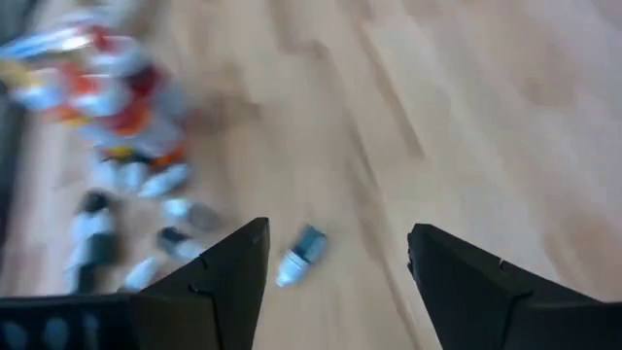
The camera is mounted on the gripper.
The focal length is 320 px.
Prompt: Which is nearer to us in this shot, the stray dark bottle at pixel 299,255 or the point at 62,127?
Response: the stray dark bottle at pixel 299,255

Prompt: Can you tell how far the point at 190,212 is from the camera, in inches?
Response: It's 12 in away.

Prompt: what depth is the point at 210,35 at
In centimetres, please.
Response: 40 cm or so.

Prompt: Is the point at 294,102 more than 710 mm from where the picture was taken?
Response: No.

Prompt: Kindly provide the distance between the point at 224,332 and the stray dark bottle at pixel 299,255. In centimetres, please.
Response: Around 17 cm.

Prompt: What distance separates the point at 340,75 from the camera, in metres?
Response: 0.32 m, roughly.

